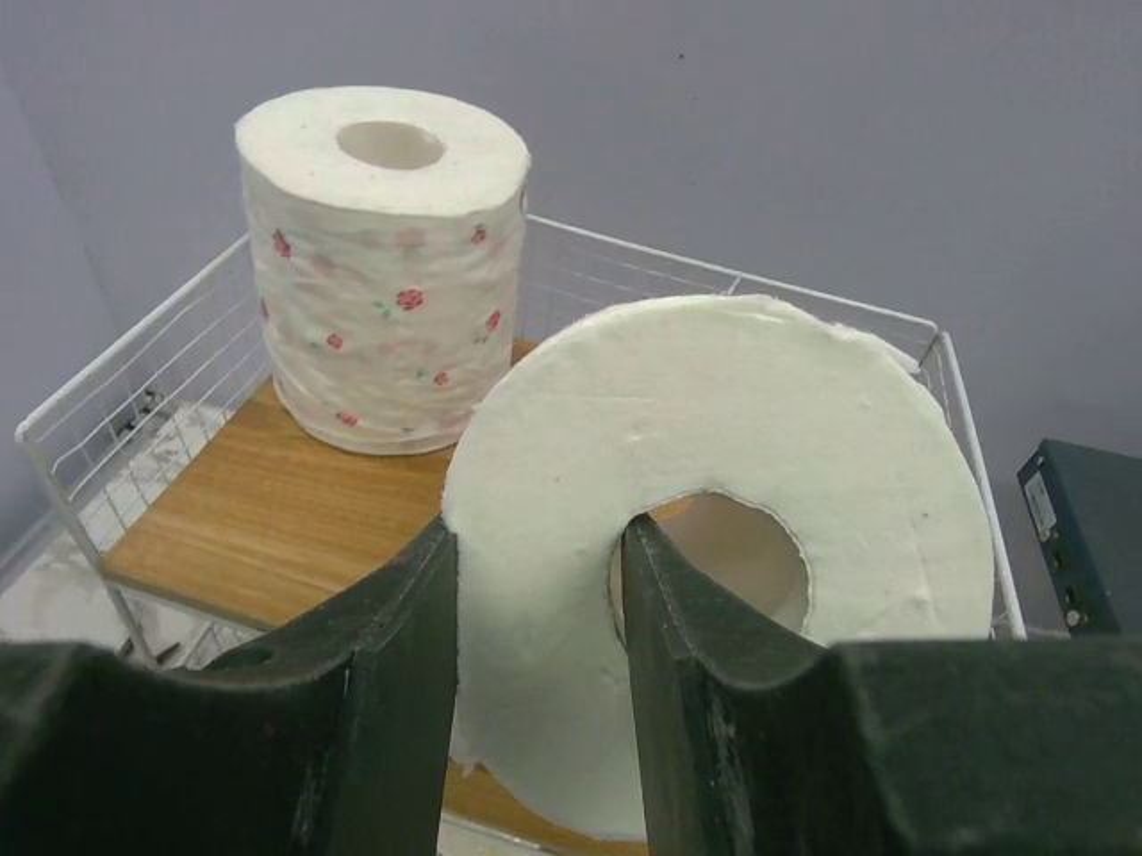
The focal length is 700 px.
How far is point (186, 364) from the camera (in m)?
0.818
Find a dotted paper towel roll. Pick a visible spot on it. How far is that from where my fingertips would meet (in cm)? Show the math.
Where the fingertips would meet: at (547, 524), depth ≈ 14.9 cm
Dotted paper towel roll: at (382, 195), depth ≈ 23.2 cm
Ahead = object depth - fingertip depth = 23.2 - 14.9 = 8.3 cm
Right of the fingertips ≈ -5.8 cm
Down from the fingertips ≈ -9.8 cm
Straight-line distance = √(ahead² + right² + down²) = √(8.3² + (-5.8)² + (-9.8)²) = 14.1 cm
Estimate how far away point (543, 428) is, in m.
0.136
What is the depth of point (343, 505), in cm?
28.2
